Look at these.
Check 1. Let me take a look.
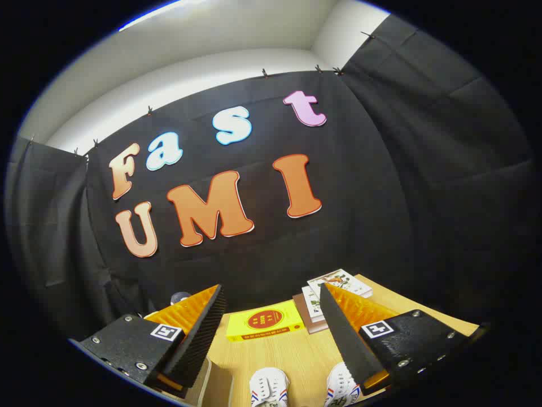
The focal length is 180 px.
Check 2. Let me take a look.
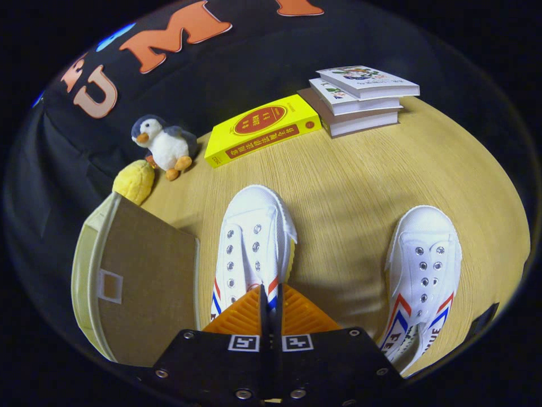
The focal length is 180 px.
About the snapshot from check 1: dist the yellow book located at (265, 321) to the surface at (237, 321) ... 10.5 centimetres
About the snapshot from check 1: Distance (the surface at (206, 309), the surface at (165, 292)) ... 103.6 centimetres
